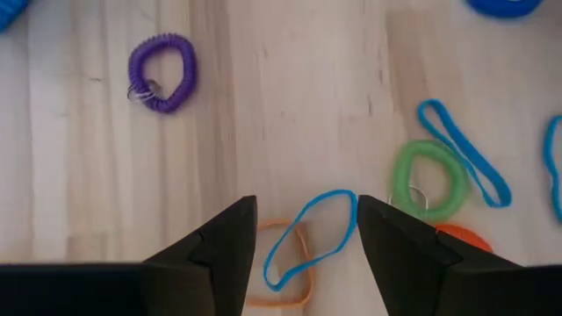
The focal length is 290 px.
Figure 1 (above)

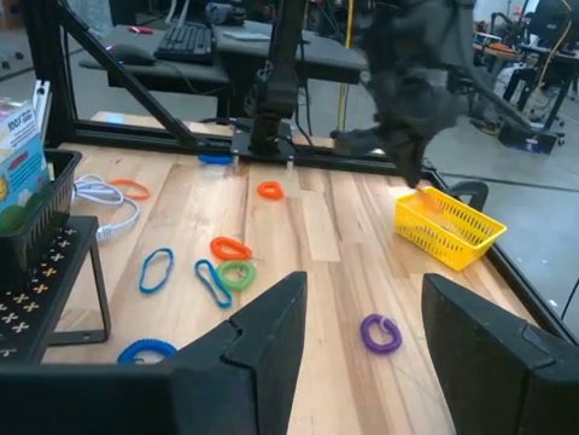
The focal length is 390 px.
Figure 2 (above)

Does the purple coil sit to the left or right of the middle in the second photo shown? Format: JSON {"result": "right"}
